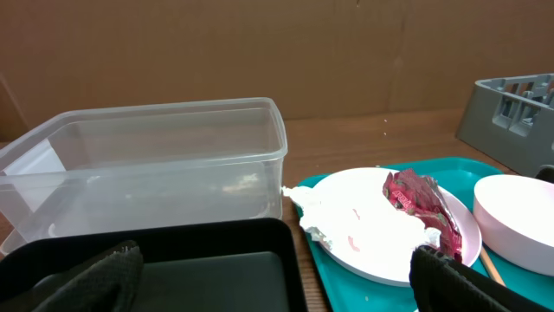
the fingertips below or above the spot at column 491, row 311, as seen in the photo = above
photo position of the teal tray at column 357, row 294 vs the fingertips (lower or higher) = lower
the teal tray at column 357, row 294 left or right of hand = right
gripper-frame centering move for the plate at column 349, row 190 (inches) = right 4 and down 5
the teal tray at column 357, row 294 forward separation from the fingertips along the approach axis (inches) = 4
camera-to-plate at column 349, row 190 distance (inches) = 15
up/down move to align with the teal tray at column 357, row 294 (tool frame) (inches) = down 6
